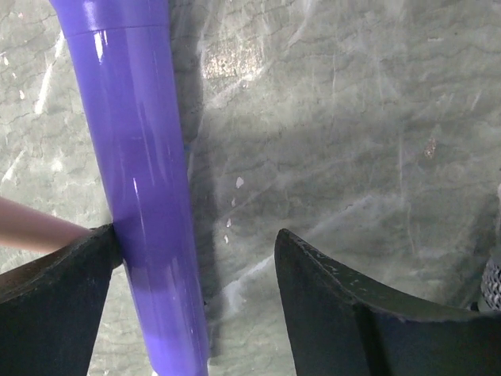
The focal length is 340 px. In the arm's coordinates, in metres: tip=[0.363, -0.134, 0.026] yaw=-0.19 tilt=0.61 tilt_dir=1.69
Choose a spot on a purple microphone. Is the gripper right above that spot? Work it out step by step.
Purple microphone: pixel (114, 29)
Going straight down, the gripper lands at: (194, 232)
Error right in the image ≈ -0.021 m
Error up in the image ≈ 0.078 m
Image right, in the arm's axes = (cos(yaw), sin(yaw)) = (cos(-0.19), sin(-0.19)) = (0.982, -0.189)
Image up, in the arm's axes = (-sin(yaw), cos(yaw)) = (0.189, 0.982)
Move = error right · image right + error up · image up = -0.021 · (0.982, -0.189) + 0.078 · (0.189, 0.982) = (-0.006, 0.081) m
New position = tip + move = (0.363, -0.134) + (-0.006, 0.081) = (0.357, -0.053) m
Distance to move = √((-0.006)² + 0.081²) = 0.081 m
Lined up (within 0.02 m)? 0.081 ≥ 0.02, so no
